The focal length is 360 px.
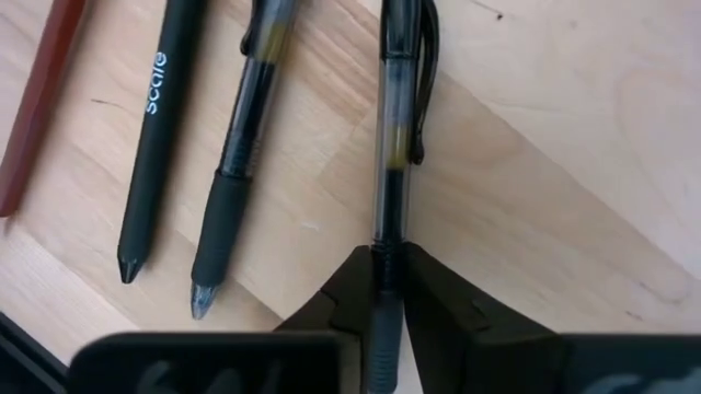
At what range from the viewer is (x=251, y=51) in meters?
0.095

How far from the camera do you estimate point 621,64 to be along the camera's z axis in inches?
3.47

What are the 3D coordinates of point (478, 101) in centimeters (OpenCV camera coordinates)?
(3.3, -2.5, 9.2)

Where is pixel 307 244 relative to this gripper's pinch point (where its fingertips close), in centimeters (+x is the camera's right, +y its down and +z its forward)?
(-2.5, -0.4, 0.4)

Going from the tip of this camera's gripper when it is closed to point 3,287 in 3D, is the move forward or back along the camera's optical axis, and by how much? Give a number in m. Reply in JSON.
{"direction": "forward", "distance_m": 0.021}

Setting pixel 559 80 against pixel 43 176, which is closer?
pixel 559 80

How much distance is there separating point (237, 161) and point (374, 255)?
48 mm

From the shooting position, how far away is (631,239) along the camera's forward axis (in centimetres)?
9.8

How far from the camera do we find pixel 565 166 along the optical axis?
9.4cm

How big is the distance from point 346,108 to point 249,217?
46mm

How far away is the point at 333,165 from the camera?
107 mm

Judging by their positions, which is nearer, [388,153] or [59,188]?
[388,153]

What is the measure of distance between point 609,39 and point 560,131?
0.024 m

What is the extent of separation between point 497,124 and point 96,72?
0.401 ft

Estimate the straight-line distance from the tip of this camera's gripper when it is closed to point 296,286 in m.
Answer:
0.031

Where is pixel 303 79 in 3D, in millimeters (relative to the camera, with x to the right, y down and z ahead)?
(-14, -35, 103)

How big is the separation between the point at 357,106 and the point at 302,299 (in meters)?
0.064

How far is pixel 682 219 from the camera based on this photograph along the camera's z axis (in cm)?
9.6

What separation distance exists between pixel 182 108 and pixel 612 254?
134 millimetres

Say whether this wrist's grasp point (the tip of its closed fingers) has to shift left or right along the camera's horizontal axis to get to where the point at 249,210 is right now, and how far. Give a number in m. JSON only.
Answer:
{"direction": "left", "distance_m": 0.043}

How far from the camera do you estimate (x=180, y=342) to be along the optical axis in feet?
0.112

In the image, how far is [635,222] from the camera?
0.317 ft

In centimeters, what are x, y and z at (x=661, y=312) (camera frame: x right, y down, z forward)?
(9.0, 3.3, 10.2)

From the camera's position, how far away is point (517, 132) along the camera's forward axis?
9.3 centimetres

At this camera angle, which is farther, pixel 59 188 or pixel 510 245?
pixel 59 188
